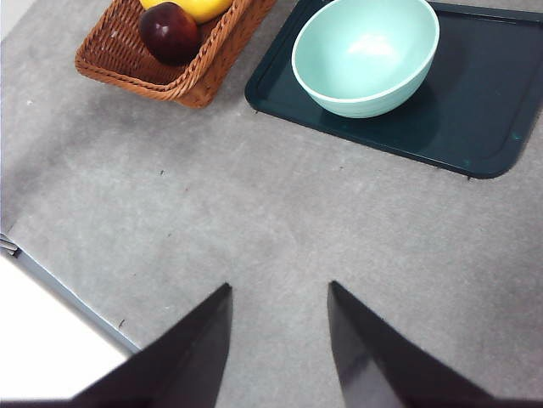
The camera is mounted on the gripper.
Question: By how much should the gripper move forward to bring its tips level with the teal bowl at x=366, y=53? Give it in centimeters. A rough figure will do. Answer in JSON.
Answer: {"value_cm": 29}

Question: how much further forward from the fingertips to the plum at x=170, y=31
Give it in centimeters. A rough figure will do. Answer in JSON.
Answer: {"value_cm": 35}

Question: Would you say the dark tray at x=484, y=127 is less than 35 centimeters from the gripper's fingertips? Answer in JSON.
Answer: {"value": true}

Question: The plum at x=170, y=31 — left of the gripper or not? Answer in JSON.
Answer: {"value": true}

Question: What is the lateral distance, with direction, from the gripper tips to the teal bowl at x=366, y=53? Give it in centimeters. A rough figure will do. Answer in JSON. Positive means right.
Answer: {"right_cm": 9}

